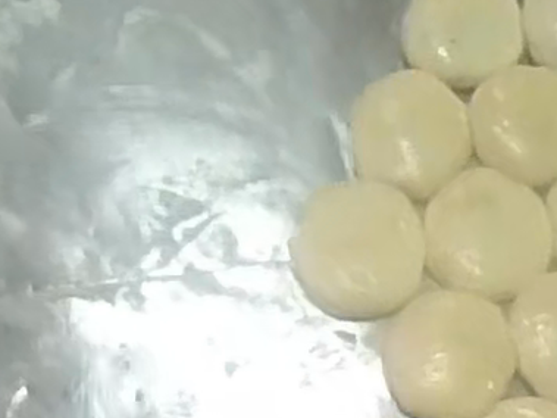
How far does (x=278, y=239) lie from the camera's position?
1.552 ft

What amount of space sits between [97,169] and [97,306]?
66 mm

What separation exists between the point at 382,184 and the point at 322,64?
7.3cm

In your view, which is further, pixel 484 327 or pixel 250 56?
pixel 250 56

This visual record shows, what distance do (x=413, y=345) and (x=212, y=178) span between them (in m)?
0.12

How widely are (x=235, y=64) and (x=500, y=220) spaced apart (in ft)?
0.49

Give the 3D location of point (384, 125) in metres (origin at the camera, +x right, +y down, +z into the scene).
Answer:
(0.050, -0.039, 0.481)

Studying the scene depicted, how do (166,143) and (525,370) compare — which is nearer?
(525,370)

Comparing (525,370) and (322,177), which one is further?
(322,177)

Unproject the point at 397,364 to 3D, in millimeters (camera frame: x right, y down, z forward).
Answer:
(53, 69, 448)

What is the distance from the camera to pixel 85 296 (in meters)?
0.47

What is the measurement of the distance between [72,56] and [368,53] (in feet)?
0.48

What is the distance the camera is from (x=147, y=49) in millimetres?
506

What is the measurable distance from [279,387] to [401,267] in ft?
0.25

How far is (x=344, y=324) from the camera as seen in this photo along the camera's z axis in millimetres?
458

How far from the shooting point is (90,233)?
48.0 cm

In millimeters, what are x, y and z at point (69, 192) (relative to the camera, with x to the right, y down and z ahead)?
(-99, -8, 485)

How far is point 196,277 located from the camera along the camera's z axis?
1.552ft

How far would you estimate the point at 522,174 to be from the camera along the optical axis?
0.47 m

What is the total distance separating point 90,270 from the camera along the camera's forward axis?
47.4 centimetres

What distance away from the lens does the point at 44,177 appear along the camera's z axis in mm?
488
